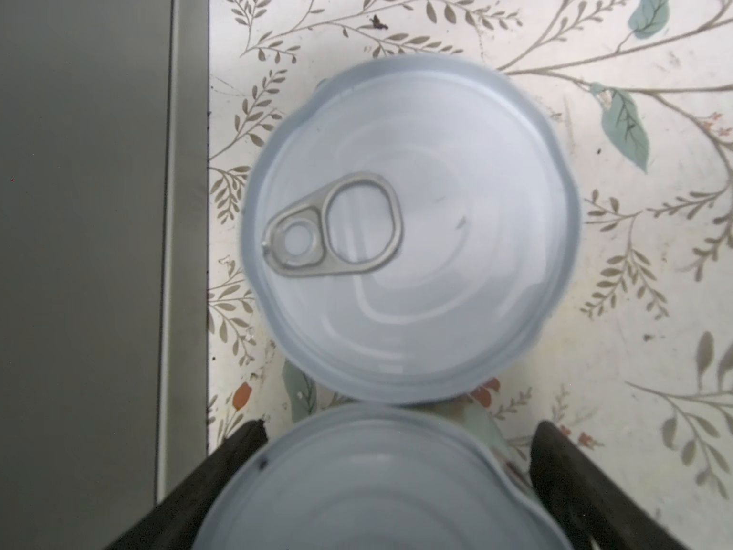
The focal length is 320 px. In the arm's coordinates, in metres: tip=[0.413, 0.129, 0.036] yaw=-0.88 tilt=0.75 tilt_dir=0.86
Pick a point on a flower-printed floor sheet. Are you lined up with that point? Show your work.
Flower-printed floor sheet: at (700, 362)
Spot straight below the gripper: (395, 439)
Offset right in the picture: about 0.102 m
Offset up in the picture: about 0.020 m
Picture right, in the arm's axes = (cos(yaw), sin(yaw)) = (cos(-0.88), sin(-0.88)) = (0.637, -0.771)
Picture up, in the arm's axes = (-sin(yaw), cos(yaw)) = (0.771, 0.637)
Move = offset right * picture right + offset up * picture up = 0.102 * (0.637, -0.771) + 0.020 * (0.771, 0.637) = (0.080, -0.066) m
Target = tip + move = (0.413, 0.129) + (0.080, -0.066) = (0.493, 0.063) m
Length of the move = sqrt(0.080^2 + (-0.066)^2) = 0.104 m
Lined up (within 0.02 m)? 0.104 >= 0.02, so no
